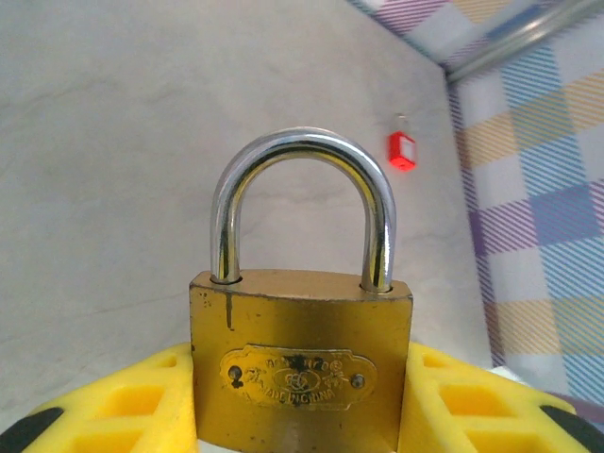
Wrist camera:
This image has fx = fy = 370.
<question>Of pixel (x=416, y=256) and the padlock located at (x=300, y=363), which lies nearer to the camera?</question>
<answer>the padlock located at (x=300, y=363)</answer>
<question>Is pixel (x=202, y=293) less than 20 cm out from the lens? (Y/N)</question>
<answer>Y</answer>
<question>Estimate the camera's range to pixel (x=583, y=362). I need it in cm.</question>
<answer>56.1 cm</answer>
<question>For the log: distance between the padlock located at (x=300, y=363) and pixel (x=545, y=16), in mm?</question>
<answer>806 mm</answer>
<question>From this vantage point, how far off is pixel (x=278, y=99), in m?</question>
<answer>0.415 m</answer>
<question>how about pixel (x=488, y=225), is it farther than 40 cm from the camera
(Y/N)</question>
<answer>Y</answer>
